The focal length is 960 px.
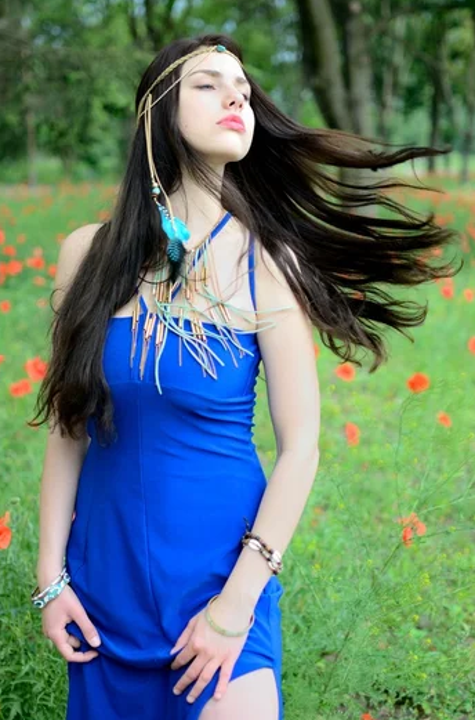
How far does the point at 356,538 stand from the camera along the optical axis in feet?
8.54

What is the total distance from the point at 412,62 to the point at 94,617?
29.9 meters

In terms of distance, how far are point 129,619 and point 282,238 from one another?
2.82ft

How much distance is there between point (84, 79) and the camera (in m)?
8.58

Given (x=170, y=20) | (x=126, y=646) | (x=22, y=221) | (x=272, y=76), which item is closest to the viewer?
(x=126, y=646)

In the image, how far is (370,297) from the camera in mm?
2266

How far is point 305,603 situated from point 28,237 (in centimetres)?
1044

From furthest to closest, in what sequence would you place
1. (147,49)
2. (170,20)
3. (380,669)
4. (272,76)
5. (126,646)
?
(272,76), (170,20), (147,49), (380,669), (126,646)

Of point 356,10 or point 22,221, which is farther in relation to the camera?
point 22,221

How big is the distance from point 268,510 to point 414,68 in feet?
107

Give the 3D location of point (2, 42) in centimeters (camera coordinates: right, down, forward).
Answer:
(-220, -297, 904)

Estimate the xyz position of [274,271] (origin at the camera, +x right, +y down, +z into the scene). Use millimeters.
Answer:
(73, -176, 1913)

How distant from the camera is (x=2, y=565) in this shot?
2596mm

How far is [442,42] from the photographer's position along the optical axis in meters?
24.1

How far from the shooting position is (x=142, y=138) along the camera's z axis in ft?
6.60

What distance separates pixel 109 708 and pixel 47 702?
0.46m

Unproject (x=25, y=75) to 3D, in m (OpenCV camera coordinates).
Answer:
(-1.93, -2.60, 8.82)

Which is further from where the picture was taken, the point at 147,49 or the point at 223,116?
the point at 147,49

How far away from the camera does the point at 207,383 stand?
1.81 meters

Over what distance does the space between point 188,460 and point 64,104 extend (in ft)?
24.8

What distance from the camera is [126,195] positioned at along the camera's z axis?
79.2 inches

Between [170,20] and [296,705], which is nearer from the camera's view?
[296,705]

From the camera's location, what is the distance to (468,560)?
3.22 metres
